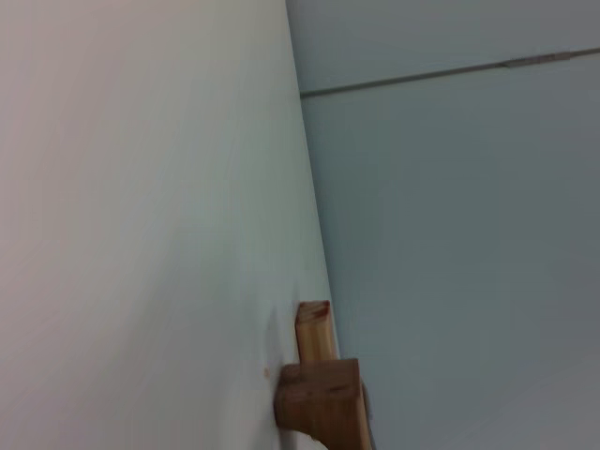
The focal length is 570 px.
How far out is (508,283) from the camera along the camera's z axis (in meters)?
0.502

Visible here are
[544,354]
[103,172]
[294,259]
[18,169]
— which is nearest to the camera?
[18,169]

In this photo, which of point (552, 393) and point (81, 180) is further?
point (552, 393)

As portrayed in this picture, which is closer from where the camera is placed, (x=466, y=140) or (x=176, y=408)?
(x=176, y=408)

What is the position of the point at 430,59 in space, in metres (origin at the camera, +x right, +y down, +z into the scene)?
(0.107, -0.131, 0.447)

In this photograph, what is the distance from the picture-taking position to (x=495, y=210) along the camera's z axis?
483 mm

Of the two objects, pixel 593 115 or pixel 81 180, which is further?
pixel 593 115

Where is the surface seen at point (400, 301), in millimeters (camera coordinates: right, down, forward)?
(97, 67, 519)

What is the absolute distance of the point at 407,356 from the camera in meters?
0.536

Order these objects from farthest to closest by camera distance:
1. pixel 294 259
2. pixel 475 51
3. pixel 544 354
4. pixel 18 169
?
pixel 544 354, pixel 475 51, pixel 294 259, pixel 18 169

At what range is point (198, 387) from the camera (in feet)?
0.395

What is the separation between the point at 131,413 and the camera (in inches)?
3.45

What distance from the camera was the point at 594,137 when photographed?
0.458m

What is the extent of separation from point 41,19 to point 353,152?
41.2 cm

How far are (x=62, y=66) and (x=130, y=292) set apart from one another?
3.6cm

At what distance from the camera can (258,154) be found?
0.762 feet

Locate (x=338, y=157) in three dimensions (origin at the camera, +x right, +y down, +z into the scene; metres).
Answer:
(0.038, -0.059, 0.481)

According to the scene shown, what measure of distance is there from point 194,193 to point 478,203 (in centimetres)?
39.1

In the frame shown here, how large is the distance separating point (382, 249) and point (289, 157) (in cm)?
19.7

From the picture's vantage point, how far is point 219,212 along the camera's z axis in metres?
0.157

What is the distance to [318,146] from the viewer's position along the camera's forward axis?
18.85 inches

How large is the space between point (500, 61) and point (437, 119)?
6.2 cm

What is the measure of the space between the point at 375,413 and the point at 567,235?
9.63 inches
